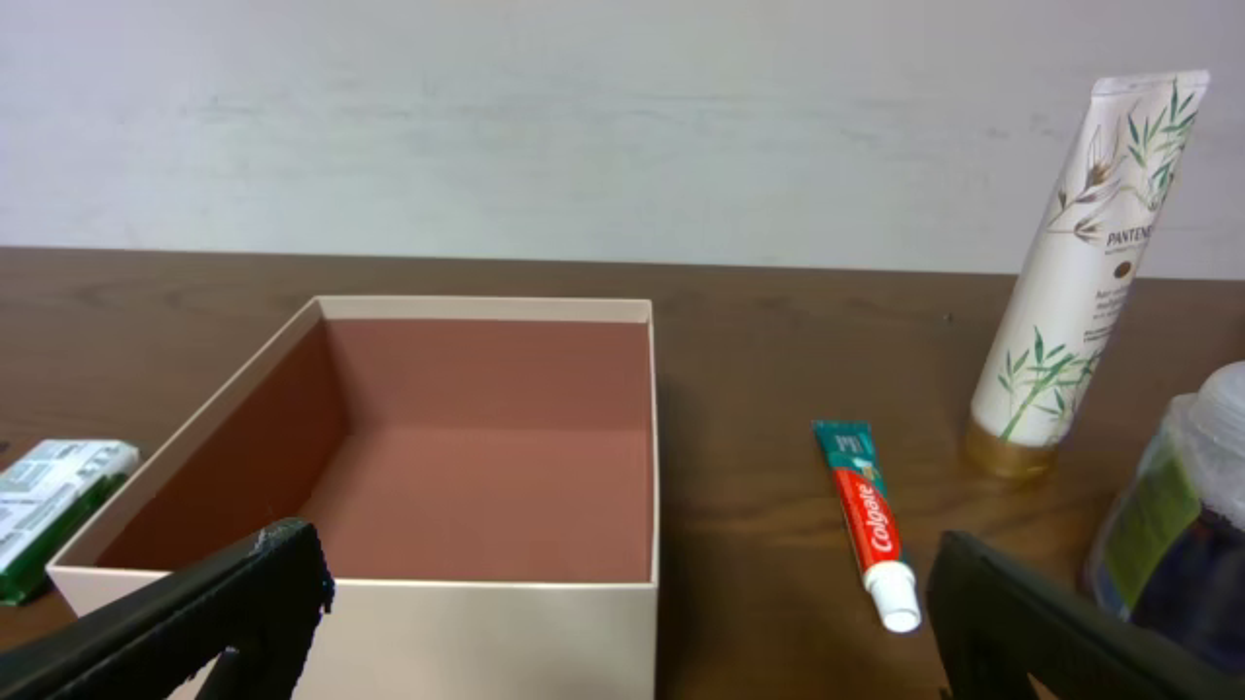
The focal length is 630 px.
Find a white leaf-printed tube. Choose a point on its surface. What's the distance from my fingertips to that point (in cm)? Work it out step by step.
Where the fingertips would meet: at (615, 578), depth ≈ 9.5 cm
White leaf-printed tube: at (1113, 185), depth ≈ 27.3 cm
Ahead = object depth − fingertip depth = 27.3 − 9.5 = 17.8 cm
Right of the fingertips ≈ 21.8 cm
Down from the fingertips ≈ -10.6 cm
Distance = √(ahead² + right² + down²) = √(17.8² + 21.8² + (-10.6)²) = 30.1 cm
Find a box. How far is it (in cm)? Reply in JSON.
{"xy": [434, 424], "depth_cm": 39.4}
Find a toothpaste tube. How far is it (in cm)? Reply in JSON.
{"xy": [845, 438], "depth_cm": 37.3}
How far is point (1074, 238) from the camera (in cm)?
28.6
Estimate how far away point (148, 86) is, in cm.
56.1
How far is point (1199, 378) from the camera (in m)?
0.449
